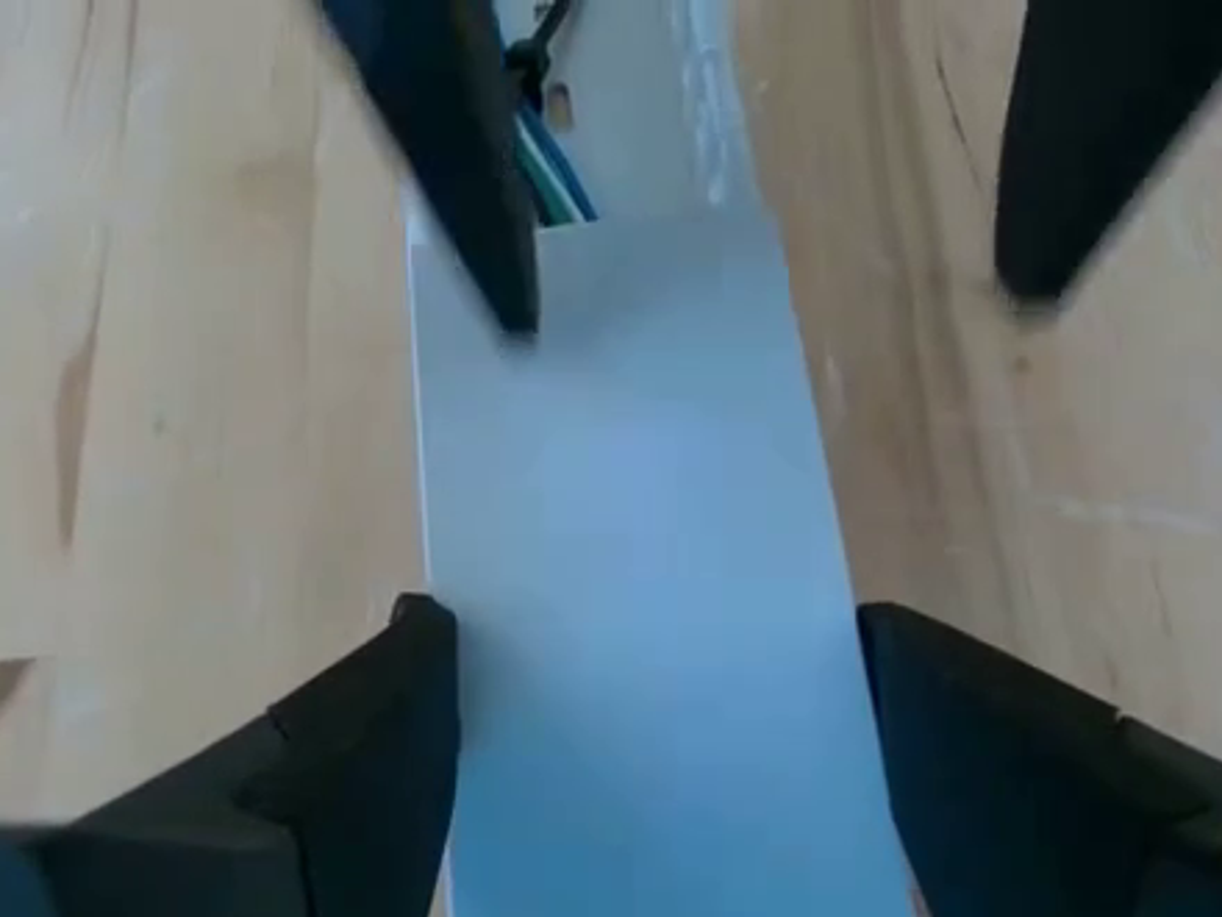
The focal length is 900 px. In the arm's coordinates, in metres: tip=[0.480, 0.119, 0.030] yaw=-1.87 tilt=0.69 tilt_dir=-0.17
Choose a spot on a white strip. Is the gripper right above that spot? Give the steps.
White strip: pixel (631, 501)
Going straight down, the gripper lands at: (673, 653)
Error right in the picture ≈ -0.004 m
Error up in the picture ≈ 0.017 m
Picture right, in the arm's axes = (cos(yaw), sin(yaw)) = (cos(-1.87), sin(-1.87)) = (-0.295, -0.956)
Picture up, in the arm's axes = (-sin(yaw), cos(yaw)) = (0.956, -0.295)
Move = error right × picture right + error up × picture up = -0.004 × (-0.295, -0.956) + 0.017 × (0.956, -0.295) = (0.017, -0.001) m
New position = tip + move = (0.480, 0.119) + (0.017, -0.001) = (0.497, 0.118) m
Length of the move = √(0.017² + (-0.001)²) = 0.017 m
Lined up (within 0.02 m)? 0.017 < 0.02, so yes
